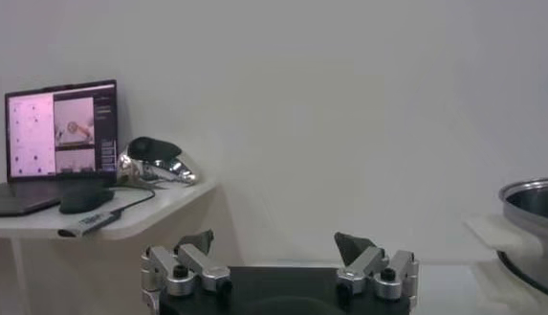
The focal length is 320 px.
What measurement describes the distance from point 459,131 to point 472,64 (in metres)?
0.134

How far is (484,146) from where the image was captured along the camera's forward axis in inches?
25.40

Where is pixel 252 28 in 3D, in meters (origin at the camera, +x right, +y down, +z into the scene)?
(-0.051, -0.293, 0.714)

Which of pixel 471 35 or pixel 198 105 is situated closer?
pixel 471 35

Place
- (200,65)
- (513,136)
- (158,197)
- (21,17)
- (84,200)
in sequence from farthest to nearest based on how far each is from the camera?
(21,17) > (200,65) > (513,136) > (158,197) > (84,200)

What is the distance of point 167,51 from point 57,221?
1.522ft

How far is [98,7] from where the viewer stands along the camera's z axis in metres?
0.788

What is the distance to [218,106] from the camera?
2.454ft

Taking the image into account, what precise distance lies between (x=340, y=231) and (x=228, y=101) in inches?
15.68

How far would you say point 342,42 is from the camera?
679mm

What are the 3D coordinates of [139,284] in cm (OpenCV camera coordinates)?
(-37.6, 35.3, 85.4)

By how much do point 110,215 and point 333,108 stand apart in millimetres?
483

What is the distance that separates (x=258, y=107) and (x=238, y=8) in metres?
0.230

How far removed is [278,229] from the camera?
29.54 inches

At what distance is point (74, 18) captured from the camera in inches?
31.72

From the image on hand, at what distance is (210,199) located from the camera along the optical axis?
2.553ft

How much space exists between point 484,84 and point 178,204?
0.639m

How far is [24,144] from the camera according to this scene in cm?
83.3

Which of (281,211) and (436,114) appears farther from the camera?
(281,211)

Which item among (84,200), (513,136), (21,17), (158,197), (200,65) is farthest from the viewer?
(21,17)

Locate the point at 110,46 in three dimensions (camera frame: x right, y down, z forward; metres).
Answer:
(-0.422, -0.285, 0.792)

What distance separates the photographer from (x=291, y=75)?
70.6 centimetres

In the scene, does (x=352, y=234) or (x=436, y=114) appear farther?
(x=352, y=234)
